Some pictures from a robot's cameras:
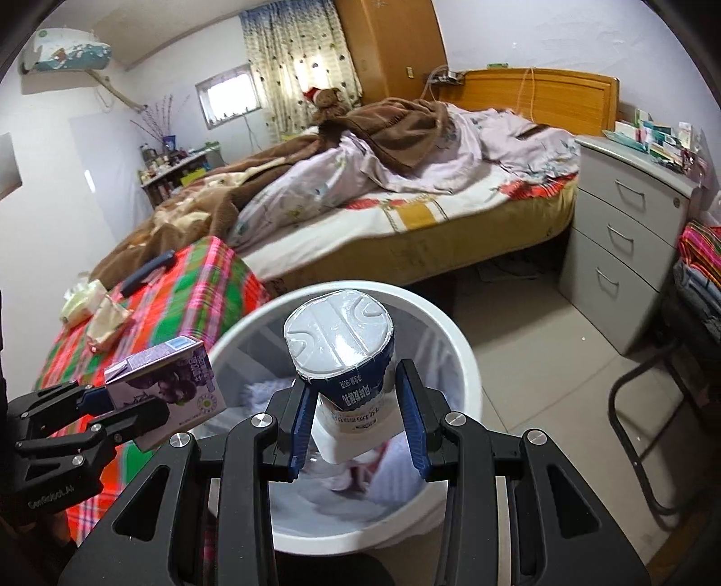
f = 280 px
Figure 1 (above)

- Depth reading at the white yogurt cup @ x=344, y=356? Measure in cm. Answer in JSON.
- {"answer_cm": 9.9}
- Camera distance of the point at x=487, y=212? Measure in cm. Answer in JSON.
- {"answer_cm": 62.0}
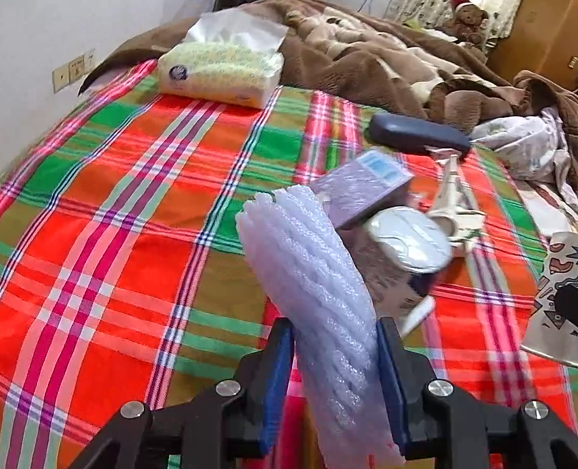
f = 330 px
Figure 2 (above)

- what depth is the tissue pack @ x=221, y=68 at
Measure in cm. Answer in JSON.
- {"answer_cm": 31.9}
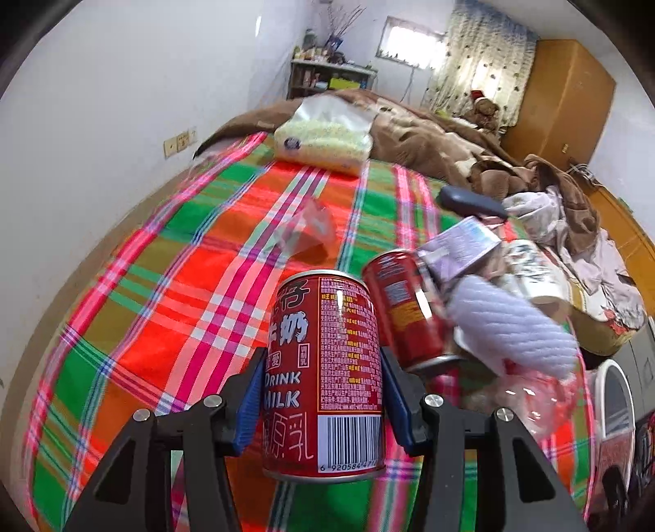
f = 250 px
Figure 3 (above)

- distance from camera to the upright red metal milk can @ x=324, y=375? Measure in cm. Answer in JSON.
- {"answer_cm": 8.5}
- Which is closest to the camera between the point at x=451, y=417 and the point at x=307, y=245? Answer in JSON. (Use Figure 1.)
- {"answer": "point at x=451, y=417"}
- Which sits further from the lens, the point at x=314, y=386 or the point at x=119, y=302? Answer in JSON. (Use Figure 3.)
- {"answer": "point at x=119, y=302"}
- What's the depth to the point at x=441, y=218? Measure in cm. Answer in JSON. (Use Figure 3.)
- {"answer_cm": 30.4}
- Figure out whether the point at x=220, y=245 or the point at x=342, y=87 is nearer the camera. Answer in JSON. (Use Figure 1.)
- {"answer": "point at x=220, y=245"}
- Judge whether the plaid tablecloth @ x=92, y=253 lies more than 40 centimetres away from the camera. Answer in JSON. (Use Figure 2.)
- {"answer": false}
